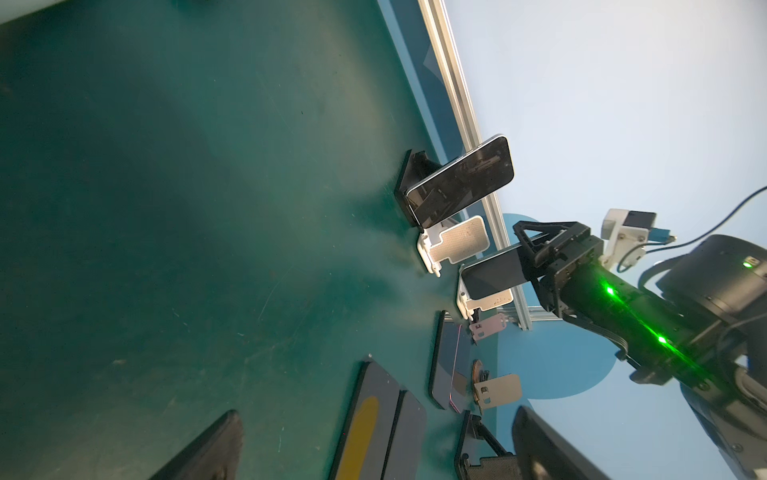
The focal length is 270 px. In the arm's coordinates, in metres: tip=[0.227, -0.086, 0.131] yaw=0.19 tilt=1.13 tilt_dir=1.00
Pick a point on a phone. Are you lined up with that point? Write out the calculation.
Phone: pixel (480, 172)
Going straight down, the gripper lands at: (207, 384)
Offset right in the image ~ 0.254 m
Offset up in the image ~ 0.217 m
Image right, in the arm's axes = (cos(yaw), sin(yaw)) = (cos(0.19), sin(0.19)) = (0.982, 0.189)
Image up, in the arm's axes = (-sin(yaw), cos(yaw)) = (-0.189, 0.982)
Move = offset right * image right + offset up * image up = 0.254 * (0.982, 0.189) + 0.217 * (-0.189, 0.982) = (0.208, 0.261) m
Target = tip + move = (0.227, -0.086) + (0.208, 0.261) = (0.435, 0.175) m
Distance to move = sqrt(0.208**2 + 0.261**2) = 0.334 m
Lined up (within 0.02 m)? 0.334 >= 0.02, so no
